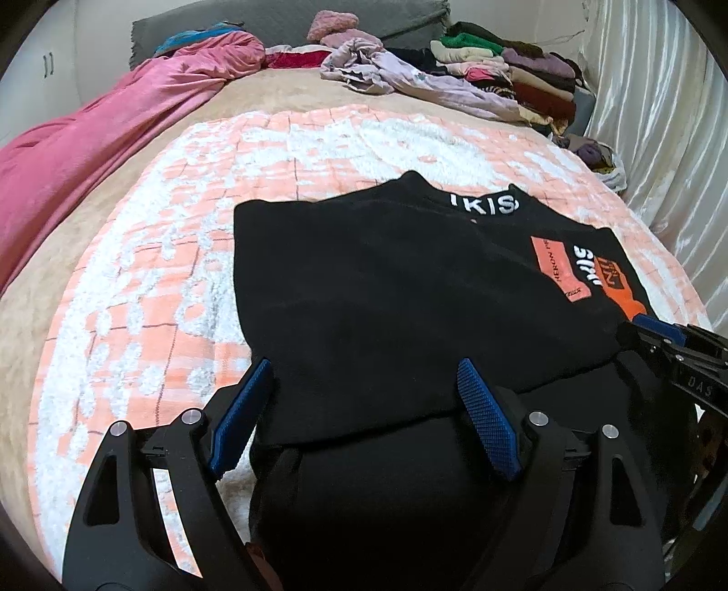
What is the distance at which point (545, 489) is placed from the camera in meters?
0.041

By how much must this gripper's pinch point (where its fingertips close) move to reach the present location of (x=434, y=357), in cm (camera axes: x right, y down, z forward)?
(3.5, -0.2, 0.1)

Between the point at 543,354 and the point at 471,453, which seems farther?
the point at 543,354

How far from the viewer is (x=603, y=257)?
209mm

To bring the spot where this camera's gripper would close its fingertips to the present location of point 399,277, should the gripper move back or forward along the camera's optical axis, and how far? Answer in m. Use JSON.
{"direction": "forward", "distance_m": 0.023}

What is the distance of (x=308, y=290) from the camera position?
0.145 m

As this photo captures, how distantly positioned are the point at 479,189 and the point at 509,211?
64 mm

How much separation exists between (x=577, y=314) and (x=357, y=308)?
160 millimetres

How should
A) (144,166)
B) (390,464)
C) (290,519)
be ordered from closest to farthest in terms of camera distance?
(290,519)
(390,464)
(144,166)

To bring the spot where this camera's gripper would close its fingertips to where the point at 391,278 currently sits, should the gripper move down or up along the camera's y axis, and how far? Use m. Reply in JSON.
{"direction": "up", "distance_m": 0.041}

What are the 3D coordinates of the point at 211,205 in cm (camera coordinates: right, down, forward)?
(-14.3, -8.0, 22.9)

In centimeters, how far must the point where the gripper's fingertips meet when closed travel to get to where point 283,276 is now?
6.5

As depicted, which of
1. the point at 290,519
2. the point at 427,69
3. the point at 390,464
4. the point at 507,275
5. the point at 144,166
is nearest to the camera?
the point at 290,519

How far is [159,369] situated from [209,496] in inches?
4.70

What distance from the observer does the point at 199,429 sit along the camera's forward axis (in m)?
0.063

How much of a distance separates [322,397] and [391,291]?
65 millimetres

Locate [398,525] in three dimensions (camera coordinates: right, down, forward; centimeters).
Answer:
(1.5, 9.9, 8.6)

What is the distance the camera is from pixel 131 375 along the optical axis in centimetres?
12.0

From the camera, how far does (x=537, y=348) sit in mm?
142

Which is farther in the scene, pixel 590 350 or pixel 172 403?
pixel 590 350

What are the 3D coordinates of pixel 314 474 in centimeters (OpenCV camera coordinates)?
(-2.1, 7.9, 9.9)

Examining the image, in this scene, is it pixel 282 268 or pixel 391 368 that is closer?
pixel 391 368

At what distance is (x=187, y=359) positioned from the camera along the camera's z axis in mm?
134

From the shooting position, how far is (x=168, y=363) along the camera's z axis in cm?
13.0

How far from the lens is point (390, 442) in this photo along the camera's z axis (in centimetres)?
11.3

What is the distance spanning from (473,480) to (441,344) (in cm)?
7.1

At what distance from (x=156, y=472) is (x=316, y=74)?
1206 mm
